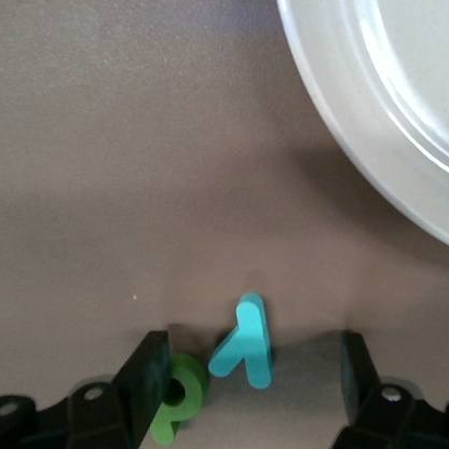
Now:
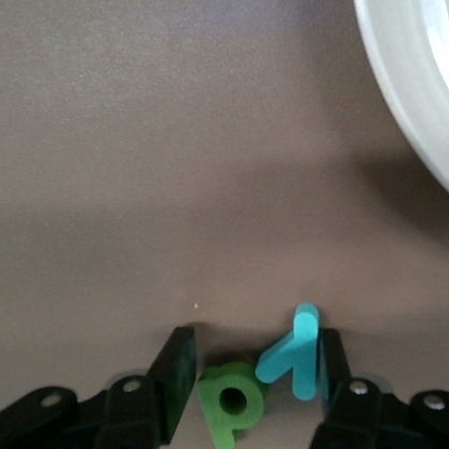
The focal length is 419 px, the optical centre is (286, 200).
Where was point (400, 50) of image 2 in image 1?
[326, 41]
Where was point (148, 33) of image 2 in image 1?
[78, 19]
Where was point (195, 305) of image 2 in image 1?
[134, 297]
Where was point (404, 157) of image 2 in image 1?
[339, 149]
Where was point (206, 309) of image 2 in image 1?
[145, 300]
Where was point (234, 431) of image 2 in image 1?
[173, 423]
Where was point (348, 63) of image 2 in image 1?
[282, 53]
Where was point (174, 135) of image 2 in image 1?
[108, 124]
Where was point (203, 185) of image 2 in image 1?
[138, 175]
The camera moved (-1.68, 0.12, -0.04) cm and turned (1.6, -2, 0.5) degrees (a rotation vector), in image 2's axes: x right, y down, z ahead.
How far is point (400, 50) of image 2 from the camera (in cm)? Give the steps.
Match in image 1: (326, 41)
Lens distortion: small
Without the rotation = (326, 41) rotated by (-1.6, 2, -0.5) degrees = (339, 53)
Parallax in x = 339 − 400 = -61 px
Pixels from centre = 339 − 286 = 53 px
Depth = (focal length × move right − pixels from centre × move ahead) ÷ parallax = (419 × (-1.68) − 53 × (-0.04)) ÷ (-61) = (-703.92 − (-2.12)) ÷ (-61) = -701.8 ÷ (-61) = 11.5 cm
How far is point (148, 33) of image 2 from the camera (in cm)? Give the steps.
Match in image 1: (78, 19)
Lens distortion: small
Without the rotation = (78, 19) rotated by (-1.6, 2, -0.5) degrees = (97, 37)
Parallax in x = 97 − 148 = -51 px
Pixels from centre = 97 − 286 = -189 px
Depth = (focal length × move right − pixels from centre × move ahead) ÷ parallax = (419 × (-1.68) − (-189) × (-0.04)) ÷ (-51) = (-703.92 − 7.56) ÷ (-51) = -711.48 ÷ (-51) = 14.0 cm
